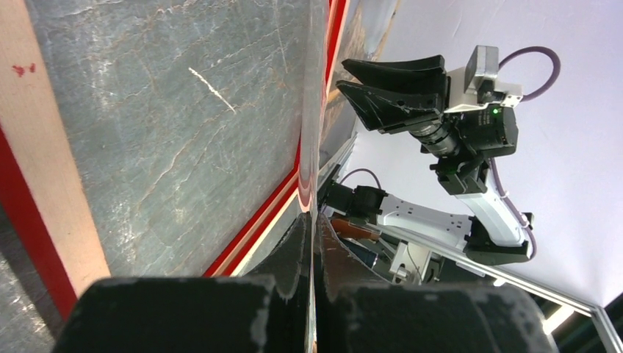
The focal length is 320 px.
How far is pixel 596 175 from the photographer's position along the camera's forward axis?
836mm

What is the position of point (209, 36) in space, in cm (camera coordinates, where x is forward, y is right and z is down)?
(18.2, -6.2, -8.1)

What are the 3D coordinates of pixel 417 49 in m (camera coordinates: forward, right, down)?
(0.854, 0.272, -0.346)

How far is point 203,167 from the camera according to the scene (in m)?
0.23

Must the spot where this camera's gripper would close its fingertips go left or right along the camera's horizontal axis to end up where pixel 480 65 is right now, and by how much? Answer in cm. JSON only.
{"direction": "right", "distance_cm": 17.9}

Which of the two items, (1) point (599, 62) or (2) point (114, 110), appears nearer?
(2) point (114, 110)

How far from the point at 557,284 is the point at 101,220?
1264 millimetres

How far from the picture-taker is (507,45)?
782 mm

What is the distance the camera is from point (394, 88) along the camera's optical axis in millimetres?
419

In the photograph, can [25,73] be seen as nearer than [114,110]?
Yes

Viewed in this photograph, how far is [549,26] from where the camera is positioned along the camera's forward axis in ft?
2.42

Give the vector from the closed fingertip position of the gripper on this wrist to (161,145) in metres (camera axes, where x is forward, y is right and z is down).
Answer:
(0.029, -0.085, -0.036)

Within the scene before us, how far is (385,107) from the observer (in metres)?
0.39

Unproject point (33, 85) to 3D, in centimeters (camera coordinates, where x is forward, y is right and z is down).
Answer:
(10.6, -9.5, -3.1)

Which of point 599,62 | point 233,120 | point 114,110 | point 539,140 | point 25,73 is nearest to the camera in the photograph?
point 25,73

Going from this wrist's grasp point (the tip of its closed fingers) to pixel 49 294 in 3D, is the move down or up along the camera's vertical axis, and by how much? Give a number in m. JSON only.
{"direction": "down", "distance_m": 0.035}

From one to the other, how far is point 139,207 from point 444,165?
0.41m

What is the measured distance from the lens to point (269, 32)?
0.25 meters

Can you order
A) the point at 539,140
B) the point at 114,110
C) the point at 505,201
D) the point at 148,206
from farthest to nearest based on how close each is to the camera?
the point at 539,140 > the point at 505,201 > the point at 148,206 > the point at 114,110

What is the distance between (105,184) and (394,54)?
2.839 feet

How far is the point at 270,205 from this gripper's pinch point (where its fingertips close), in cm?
25.1

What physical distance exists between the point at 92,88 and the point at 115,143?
0.03 metres

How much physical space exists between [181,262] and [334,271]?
0.21 metres

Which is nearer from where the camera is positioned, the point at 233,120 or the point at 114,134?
the point at 114,134

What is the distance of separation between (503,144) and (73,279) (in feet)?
1.45

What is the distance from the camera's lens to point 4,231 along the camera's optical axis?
4.57 inches

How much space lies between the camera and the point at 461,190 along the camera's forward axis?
48.5cm
